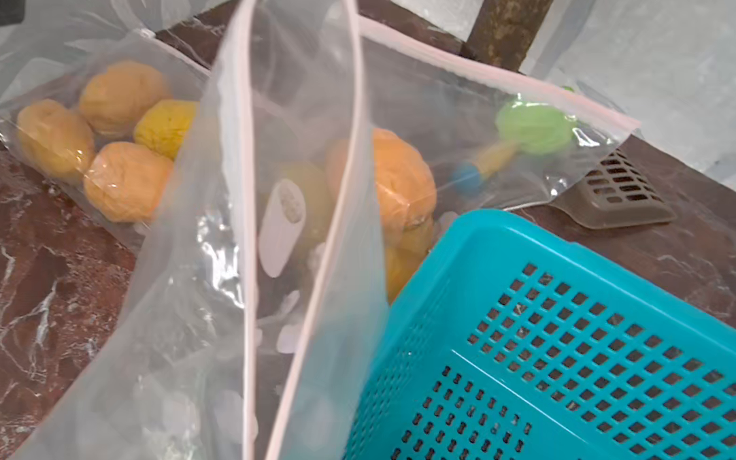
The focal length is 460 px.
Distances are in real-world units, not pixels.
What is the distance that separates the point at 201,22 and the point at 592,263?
51.4 centimetres

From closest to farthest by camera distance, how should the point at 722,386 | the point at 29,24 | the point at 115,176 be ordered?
the point at 722,386, the point at 115,176, the point at 29,24

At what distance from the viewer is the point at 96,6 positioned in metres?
0.541

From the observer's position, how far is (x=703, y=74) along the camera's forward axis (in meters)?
0.578

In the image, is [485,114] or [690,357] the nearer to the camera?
[690,357]

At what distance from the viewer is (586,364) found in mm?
336

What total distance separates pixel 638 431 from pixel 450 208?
17.9cm

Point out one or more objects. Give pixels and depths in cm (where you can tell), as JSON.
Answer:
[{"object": "basket", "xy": [597, 443], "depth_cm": 35.2}, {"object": "zipper bag", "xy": [173, 409]}]

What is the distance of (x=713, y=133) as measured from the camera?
1.945 ft

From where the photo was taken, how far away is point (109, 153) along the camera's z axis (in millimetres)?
349

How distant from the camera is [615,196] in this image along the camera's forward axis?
1.628 ft

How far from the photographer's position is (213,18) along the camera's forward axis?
598mm

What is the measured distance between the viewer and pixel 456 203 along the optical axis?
0.345 m

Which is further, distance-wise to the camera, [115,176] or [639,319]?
[115,176]

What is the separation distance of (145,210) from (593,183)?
0.410m

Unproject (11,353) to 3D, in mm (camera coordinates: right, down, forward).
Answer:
(-264, 84, 282)

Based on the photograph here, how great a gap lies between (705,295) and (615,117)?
0.228 meters

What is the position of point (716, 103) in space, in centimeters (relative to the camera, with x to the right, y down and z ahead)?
(32.8, -11.0, 58.1)
